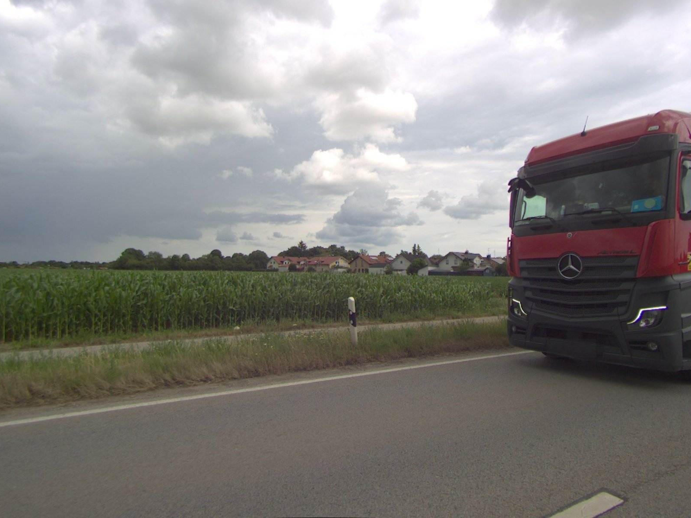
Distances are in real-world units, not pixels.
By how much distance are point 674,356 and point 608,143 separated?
3.12 m

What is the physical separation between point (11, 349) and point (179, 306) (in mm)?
4092

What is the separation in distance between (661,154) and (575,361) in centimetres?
322

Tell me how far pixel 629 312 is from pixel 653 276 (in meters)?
0.56

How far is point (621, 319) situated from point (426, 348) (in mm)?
2985

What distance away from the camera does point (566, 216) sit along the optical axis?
707 centimetres

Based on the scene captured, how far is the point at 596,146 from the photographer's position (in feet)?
22.7

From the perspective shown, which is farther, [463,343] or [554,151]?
[463,343]

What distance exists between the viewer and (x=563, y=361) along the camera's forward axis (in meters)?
7.12

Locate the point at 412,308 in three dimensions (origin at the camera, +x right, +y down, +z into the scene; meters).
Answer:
(2.43, 1.77, 15.79)

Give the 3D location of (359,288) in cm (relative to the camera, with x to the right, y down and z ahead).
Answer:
(51, 109, 1651)

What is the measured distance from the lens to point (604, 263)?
21.4 feet

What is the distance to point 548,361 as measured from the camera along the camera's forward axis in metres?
7.21

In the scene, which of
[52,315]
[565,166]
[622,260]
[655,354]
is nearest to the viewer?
[655,354]

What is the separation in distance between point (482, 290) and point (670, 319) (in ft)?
49.8

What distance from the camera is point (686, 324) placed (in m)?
5.83

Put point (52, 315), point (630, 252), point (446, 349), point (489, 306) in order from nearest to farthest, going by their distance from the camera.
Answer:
point (630, 252)
point (446, 349)
point (52, 315)
point (489, 306)

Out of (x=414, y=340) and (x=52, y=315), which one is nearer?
(x=414, y=340)

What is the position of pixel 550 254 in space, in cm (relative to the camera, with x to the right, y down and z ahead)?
(338, -8, 719)

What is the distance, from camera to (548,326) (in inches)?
284

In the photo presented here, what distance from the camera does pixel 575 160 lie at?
23.6 feet

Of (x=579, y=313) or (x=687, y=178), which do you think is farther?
(x=579, y=313)

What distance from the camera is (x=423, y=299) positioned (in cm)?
1745
